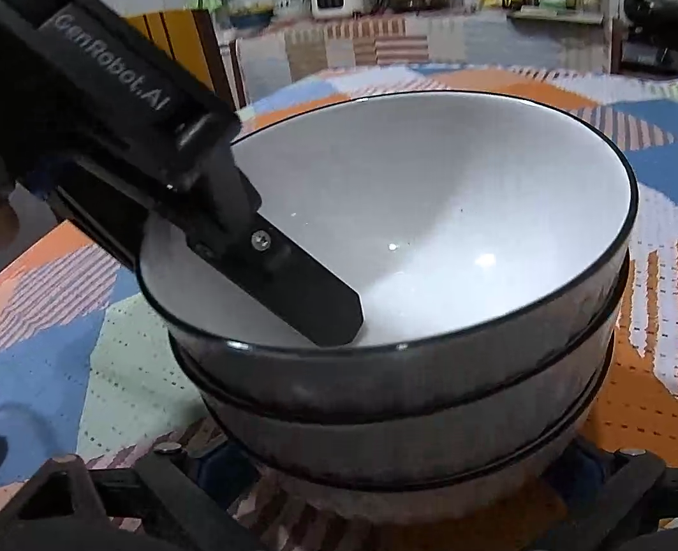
- shallower of point x=442, y=36 and point x=479, y=5: Point x=442, y=36
- point x=348, y=242–the kitchen counter near x=441, y=22 distance: 54.9 in
- distance from camera to the kitchen counter near x=441, y=22: 51.0 in
- depth of point x=292, y=269: 5.2 in
- depth at point x=586, y=44: 43.5 in
- point x=99, y=53 z-depth: 3.5 in
- estimated 3D distance, point x=99, y=53 to point x=479, y=5: 71.7 in
- point x=546, y=10 z distance from camera: 49.0 in
